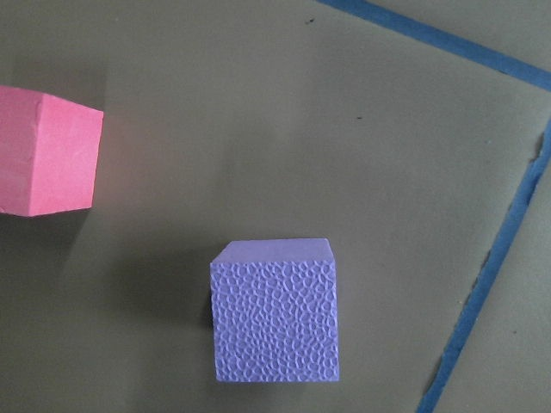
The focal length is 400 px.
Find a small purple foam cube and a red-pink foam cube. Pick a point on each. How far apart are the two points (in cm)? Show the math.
Small purple foam cube: at (275, 323), depth ≈ 19.7 cm
Red-pink foam cube: at (48, 154), depth ≈ 20.5 cm
Gap in the image plane ≈ 14.5 cm
Depth gap = 20.5 - 19.7 = 0.8 cm
Total distance = √(gap in the image plane² + depth gap²) = √(14.5² + 0.8²) = 14.5 cm
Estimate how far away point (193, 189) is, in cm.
25.3
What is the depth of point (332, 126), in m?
0.245
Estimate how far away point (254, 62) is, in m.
0.244
